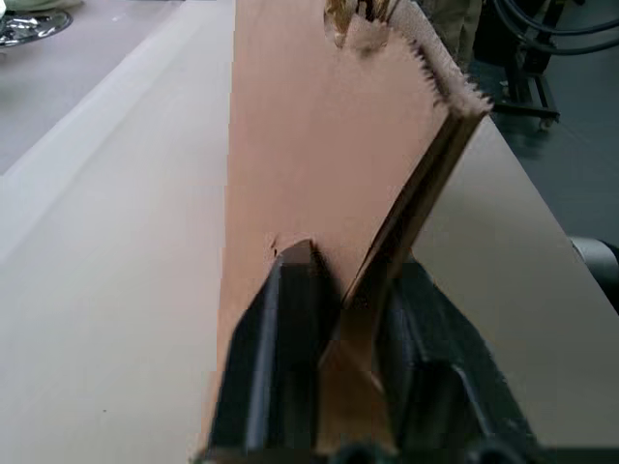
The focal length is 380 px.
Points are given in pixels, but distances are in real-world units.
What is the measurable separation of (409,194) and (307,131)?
45mm

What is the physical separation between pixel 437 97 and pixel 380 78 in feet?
0.05

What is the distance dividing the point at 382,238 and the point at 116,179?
0.21 metres

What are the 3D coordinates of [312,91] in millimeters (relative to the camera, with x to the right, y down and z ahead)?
(1, -36, 95)

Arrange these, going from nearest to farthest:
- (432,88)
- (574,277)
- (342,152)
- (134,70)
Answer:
(432,88)
(342,152)
(574,277)
(134,70)

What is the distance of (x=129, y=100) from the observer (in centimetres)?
29.6

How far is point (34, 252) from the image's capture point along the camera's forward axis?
7.48 inches

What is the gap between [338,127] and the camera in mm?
83

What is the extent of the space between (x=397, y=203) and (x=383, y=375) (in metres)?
0.03

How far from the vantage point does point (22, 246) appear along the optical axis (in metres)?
0.19

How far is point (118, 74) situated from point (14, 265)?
213mm

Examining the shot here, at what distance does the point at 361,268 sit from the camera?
70 millimetres

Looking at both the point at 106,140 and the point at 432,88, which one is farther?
the point at 106,140

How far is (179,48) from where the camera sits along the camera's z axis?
0.37 metres

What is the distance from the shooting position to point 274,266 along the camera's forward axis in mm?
78

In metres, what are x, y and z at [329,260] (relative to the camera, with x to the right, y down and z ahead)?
(0.004, 0.006, 0.080)

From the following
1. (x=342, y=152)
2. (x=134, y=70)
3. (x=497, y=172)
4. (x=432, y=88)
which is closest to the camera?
(x=432, y=88)

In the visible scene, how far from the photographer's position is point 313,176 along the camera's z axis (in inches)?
3.68

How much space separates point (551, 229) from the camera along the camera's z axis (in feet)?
0.69

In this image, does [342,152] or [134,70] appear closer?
[342,152]

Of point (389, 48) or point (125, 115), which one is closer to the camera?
point (389, 48)

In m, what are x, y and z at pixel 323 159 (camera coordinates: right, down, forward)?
(0.003, -0.017, 0.089)
